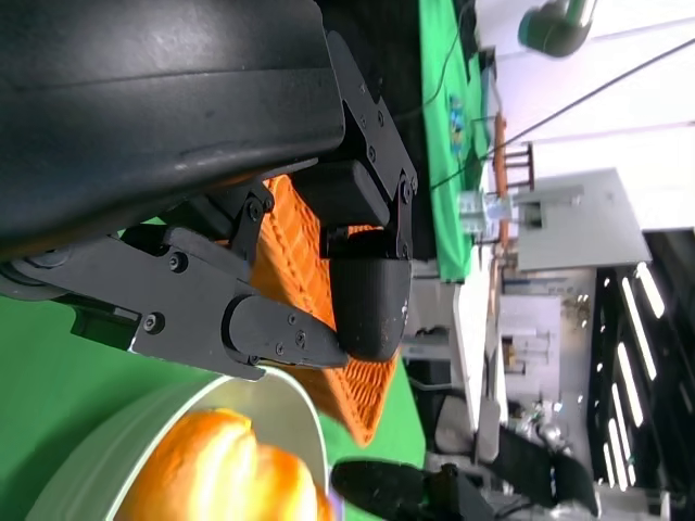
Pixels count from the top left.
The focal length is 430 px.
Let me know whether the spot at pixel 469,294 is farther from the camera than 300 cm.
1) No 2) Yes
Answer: 1) No
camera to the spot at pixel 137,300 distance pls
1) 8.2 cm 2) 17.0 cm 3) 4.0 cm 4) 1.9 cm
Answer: 1) 8.2 cm
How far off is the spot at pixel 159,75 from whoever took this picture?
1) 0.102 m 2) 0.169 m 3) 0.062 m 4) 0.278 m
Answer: 3) 0.062 m
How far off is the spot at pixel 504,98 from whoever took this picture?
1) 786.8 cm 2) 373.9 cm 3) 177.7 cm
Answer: 3) 177.7 cm
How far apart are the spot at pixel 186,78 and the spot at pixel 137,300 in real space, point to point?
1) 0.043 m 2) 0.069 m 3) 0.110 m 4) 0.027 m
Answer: 1) 0.043 m
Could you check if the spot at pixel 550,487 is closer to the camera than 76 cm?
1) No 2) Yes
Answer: 1) No
